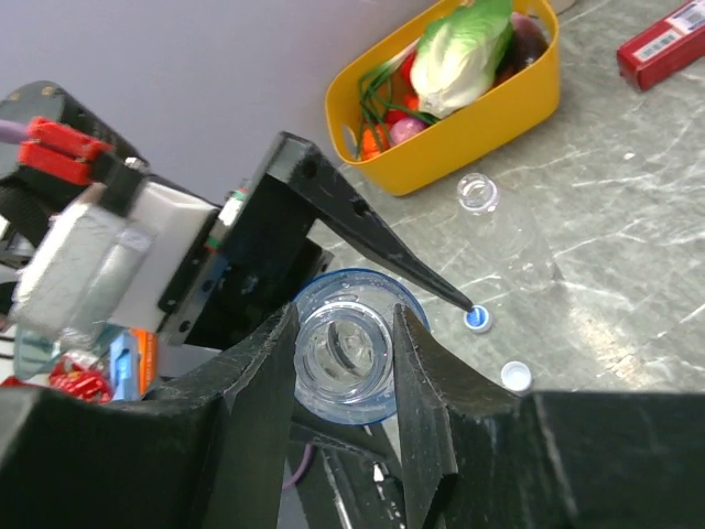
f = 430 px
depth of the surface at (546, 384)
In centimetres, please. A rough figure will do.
46 cm.

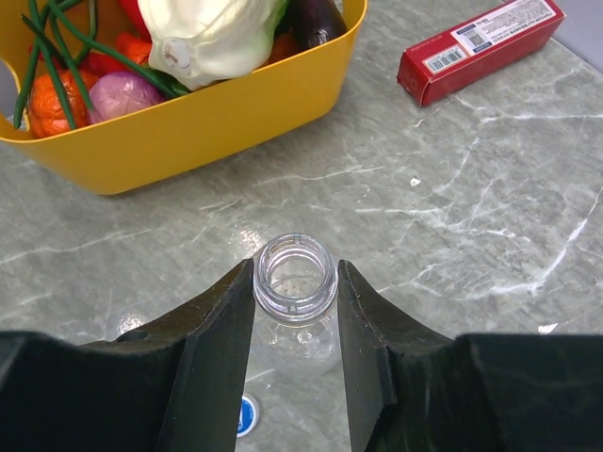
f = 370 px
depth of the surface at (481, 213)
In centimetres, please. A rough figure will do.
36 cm.

